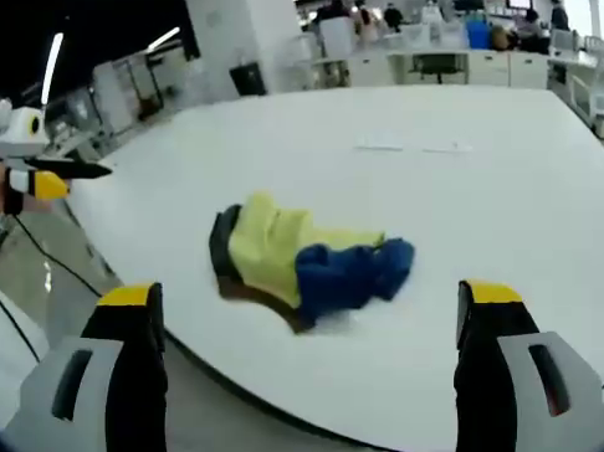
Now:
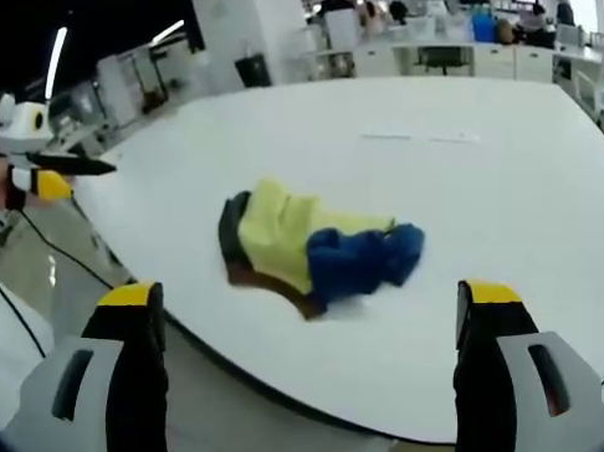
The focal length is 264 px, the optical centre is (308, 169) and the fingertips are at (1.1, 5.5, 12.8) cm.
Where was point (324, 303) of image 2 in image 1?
[313, 318]
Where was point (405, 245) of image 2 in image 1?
[394, 260]
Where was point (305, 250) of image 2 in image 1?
[294, 265]
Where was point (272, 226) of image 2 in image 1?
[262, 241]
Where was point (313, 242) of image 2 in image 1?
[302, 258]
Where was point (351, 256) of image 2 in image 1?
[338, 273]
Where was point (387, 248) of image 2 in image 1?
[375, 264]
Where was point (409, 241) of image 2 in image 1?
[398, 257]
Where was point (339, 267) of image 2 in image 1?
[328, 283]
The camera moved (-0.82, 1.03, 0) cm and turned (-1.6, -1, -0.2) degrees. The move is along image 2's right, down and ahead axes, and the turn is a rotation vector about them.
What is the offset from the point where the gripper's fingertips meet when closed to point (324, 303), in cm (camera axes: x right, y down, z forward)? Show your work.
Match in image 1: (313, 318)
Lens distortion: too large to triangulate
Depth ≈ 28.0 cm
Right of the camera ≈ 1.9 cm
Down from the camera ≈ 15.7 cm
From the fingertips = (right, down, depth) - fingertips = (1.9, 15.7, 28.0) - (1.1, 5.5, 12.8) = (0.8, 10.2, 15.2) cm
If I closed now, would that point be between the fingertips? no
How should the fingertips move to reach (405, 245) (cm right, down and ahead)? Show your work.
Match in image 1: (394, 260)
Lens distortion: small
Corrected for the turn = (394, 260) rotated by (1.6, 1, 0.2) degrees = (398, 253)
Shift in y = 253 - 245 = 8 px, too small to triangulate
Depth ≈ 30.9 cm
Right of the camera ≈ 12.3 cm
Down from the camera ≈ 9.6 cm
From the fingertips = (right, down, depth) - fingertips = (12.3, 9.6, 30.9) - (1.1, 5.5, 12.8) = (11.2, 4.1, 18.1) cm
If I closed now, would that point be between the fingertips? no
